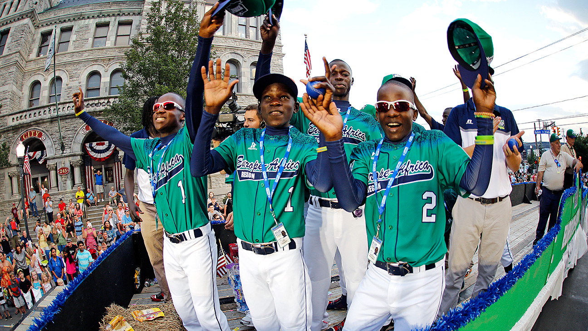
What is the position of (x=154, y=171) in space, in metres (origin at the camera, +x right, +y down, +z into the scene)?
(-1.21, 0.06, 2.74)

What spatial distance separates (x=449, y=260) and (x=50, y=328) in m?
3.58

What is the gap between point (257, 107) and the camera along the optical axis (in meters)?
3.75

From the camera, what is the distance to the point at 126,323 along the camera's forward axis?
3203 millimetres

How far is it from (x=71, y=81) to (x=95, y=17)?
16.8 ft

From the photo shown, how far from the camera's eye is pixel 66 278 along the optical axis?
29.6ft

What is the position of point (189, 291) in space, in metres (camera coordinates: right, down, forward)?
(-0.85, 1.03, 2.58)

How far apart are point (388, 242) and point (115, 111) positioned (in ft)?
54.5

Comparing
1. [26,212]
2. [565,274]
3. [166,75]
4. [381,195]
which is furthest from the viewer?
[26,212]

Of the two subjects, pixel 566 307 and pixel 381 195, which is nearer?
pixel 381 195

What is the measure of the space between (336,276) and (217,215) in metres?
5.10

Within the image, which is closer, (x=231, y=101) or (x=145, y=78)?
(x=231, y=101)

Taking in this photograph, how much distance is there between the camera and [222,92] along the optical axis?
2004 millimetres

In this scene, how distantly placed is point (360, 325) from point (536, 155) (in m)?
58.0

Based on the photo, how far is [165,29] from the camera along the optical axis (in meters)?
15.5

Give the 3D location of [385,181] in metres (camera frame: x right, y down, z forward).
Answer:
(0.57, 0.10, 1.96)

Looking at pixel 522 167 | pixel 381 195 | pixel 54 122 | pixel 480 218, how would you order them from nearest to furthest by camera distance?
pixel 381 195 < pixel 480 218 < pixel 54 122 < pixel 522 167

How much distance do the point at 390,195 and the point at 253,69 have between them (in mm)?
20843

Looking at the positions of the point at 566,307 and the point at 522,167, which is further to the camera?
the point at 522,167

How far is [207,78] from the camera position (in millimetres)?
2064

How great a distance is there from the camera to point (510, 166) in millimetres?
3012

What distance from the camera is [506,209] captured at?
3201 millimetres

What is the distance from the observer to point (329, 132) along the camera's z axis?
5.50 feet
